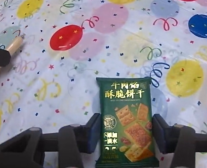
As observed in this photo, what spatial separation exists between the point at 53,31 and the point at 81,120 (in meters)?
0.119

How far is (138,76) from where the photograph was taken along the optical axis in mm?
187

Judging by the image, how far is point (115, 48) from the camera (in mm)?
204

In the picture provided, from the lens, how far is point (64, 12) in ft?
0.777

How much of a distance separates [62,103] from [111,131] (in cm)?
6.6

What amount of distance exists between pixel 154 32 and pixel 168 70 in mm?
51

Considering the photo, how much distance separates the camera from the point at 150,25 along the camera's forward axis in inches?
8.35

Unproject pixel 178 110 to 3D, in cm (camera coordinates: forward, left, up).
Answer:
(16.8, -7.0, -2.6)

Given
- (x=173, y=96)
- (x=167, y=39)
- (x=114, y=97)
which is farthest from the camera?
(x=167, y=39)

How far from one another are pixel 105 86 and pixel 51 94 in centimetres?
6.5

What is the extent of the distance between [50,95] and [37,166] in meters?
0.134

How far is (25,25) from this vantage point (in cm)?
23.6

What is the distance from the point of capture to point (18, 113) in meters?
0.185

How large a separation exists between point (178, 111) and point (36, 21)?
21.0 centimetres

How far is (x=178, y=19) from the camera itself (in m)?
0.212

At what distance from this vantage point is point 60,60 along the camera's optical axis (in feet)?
0.674

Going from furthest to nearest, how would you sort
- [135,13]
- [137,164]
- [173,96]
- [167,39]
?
[135,13] > [167,39] > [173,96] > [137,164]

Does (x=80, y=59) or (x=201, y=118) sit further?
(x=80, y=59)

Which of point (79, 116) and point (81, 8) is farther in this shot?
point (81, 8)

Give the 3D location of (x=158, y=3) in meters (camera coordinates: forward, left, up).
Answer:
(0.227, -0.072, 0.108)

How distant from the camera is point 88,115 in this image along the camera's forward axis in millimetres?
177

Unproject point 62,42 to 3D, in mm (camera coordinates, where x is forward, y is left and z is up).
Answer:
(216, 49, 49)

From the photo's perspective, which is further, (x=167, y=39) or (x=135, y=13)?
(x=135, y=13)
